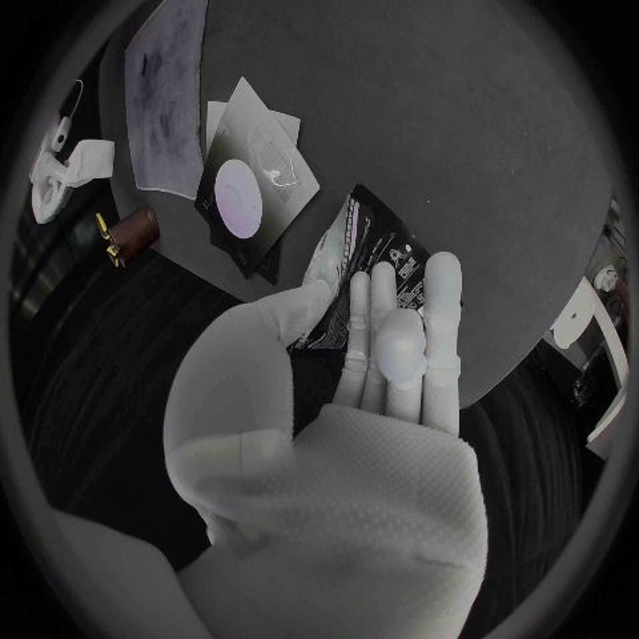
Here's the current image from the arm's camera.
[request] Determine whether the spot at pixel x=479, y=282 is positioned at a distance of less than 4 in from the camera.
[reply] no
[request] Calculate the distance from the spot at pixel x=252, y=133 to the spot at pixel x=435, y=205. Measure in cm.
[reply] Looks like 18.7 cm.
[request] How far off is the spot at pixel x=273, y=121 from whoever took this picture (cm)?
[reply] Approximately 13.0 cm.
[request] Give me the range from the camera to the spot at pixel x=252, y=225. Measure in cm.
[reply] About 20.3 cm.
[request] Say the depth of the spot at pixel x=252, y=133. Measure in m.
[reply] It's about 0.141 m away.
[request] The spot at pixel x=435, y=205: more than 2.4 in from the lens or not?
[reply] yes
